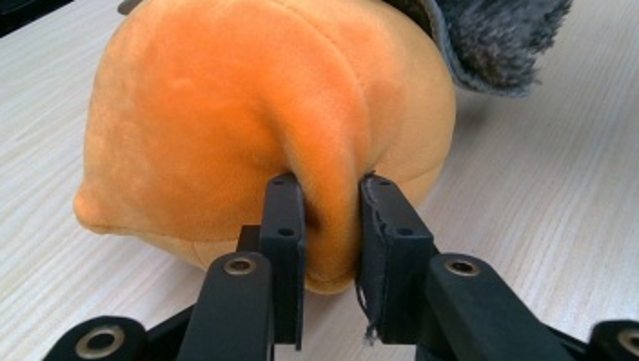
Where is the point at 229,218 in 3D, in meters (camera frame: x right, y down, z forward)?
(-0.027, 0.011, 0.115)

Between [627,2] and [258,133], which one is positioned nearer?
[258,133]

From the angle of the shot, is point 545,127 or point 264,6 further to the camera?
point 545,127

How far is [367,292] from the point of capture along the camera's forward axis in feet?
0.290

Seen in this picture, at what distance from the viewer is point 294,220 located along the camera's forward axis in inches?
3.21

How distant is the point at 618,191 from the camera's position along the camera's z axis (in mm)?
182

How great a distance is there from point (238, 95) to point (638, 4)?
314 mm

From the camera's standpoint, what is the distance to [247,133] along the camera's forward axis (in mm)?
98

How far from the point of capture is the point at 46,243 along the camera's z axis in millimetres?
189

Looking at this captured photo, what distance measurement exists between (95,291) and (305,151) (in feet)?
0.448

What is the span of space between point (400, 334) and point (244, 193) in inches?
2.17

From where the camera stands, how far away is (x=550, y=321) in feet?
0.483

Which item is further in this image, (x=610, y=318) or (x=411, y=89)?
(x=610, y=318)

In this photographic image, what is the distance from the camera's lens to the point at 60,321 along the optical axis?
16.1 cm

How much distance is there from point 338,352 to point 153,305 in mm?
80

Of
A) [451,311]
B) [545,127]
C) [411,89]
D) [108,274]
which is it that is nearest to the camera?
[451,311]

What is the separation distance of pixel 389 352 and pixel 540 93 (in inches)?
6.80

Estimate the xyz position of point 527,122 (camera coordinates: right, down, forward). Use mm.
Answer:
(110, -31, 216)

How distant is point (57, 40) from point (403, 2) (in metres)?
0.328

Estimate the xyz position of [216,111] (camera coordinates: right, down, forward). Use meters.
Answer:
(-0.026, -0.017, 0.097)

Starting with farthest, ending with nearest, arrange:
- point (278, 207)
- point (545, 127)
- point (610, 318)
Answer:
1. point (545, 127)
2. point (610, 318)
3. point (278, 207)

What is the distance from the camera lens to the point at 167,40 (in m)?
0.096

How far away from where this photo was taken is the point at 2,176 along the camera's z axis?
22.4 cm
